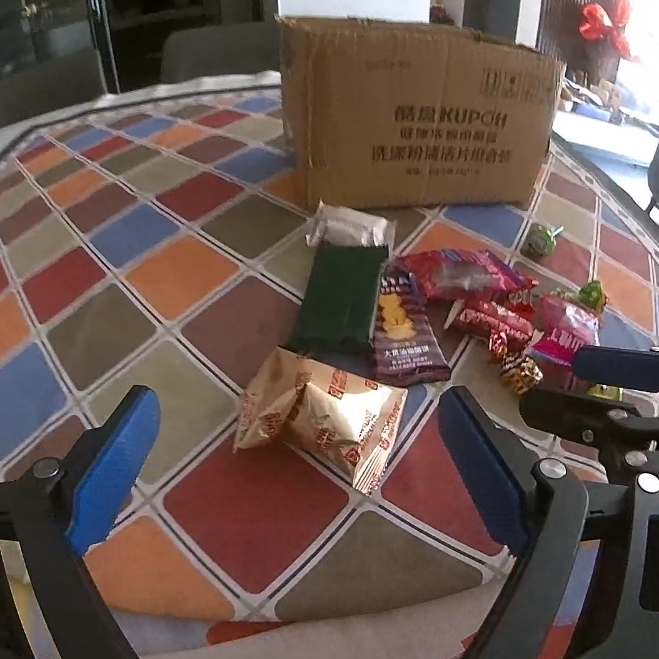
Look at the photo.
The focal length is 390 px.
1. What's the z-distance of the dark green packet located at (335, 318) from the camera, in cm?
21.7 cm
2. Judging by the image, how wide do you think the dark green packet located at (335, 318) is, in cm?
4.5 cm
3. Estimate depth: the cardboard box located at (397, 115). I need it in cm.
25.4 cm
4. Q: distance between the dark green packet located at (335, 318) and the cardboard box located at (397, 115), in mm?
156 mm
